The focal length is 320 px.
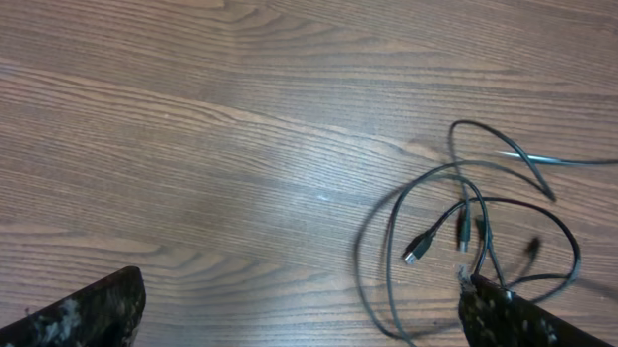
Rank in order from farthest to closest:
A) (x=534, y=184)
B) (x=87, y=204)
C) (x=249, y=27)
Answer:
(x=534, y=184), (x=249, y=27), (x=87, y=204)

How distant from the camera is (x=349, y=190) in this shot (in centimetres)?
37.0

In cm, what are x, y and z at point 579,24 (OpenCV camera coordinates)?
(35.4, -19.5, 42.0)

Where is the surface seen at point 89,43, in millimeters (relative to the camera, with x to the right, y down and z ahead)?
(-240, -142, 349)

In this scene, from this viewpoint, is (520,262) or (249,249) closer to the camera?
(249,249)

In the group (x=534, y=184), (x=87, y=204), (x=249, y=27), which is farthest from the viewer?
(x=534, y=184)

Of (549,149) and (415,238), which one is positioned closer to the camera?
(415,238)

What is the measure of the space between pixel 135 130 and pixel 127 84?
0.173 ft

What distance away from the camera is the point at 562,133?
406 millimetres

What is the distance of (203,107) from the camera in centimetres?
35.8

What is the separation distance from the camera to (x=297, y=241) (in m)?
0.359

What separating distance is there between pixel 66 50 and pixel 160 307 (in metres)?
0.296

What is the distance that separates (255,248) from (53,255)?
20.8 centimetres

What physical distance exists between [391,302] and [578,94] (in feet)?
1.172

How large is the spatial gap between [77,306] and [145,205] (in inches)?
11.95

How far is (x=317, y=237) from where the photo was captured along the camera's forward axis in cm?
36.2

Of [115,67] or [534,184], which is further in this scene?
[534,184]

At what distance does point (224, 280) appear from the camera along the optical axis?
13.70 inches

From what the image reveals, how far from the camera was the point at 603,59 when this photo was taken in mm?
421

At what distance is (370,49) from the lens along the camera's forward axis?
38.5 centimetres

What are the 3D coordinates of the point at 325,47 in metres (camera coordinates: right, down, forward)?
(0.020, -0.148, 0.379)

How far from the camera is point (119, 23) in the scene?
35.4 centimetres

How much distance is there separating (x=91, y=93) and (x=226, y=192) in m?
0.180
